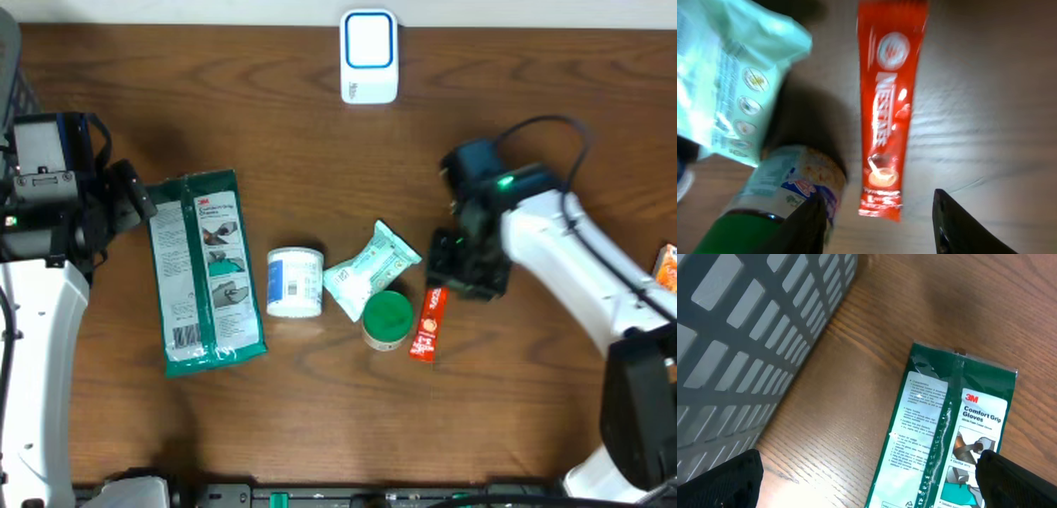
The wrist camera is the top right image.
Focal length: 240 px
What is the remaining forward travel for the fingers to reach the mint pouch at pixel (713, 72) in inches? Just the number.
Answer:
1.9
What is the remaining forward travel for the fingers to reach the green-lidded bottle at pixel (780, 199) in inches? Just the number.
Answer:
1.2
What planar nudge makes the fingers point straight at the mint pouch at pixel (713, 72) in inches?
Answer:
3.2 left, then 1.7 up
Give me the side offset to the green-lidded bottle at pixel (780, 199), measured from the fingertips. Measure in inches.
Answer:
2.0 left
